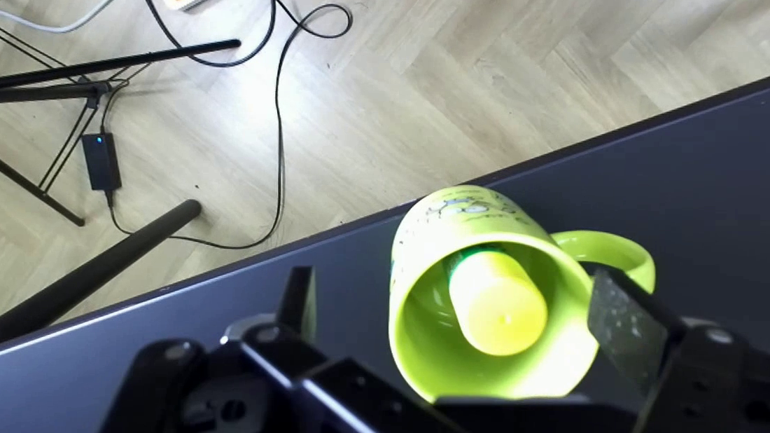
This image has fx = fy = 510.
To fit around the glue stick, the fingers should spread 3 cm.
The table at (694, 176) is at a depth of 28 cm.
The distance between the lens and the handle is 25 cm.
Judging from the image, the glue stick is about 4 cm long.
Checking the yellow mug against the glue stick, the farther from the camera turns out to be the yellow mug.
